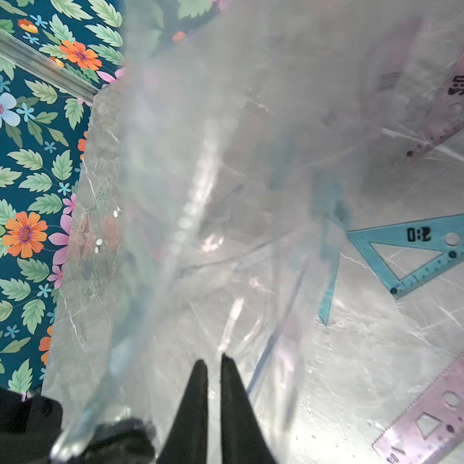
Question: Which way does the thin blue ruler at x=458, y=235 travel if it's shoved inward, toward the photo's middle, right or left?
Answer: Left

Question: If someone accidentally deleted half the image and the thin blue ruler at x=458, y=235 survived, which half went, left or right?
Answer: Left

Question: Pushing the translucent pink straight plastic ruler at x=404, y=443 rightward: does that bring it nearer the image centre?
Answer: No

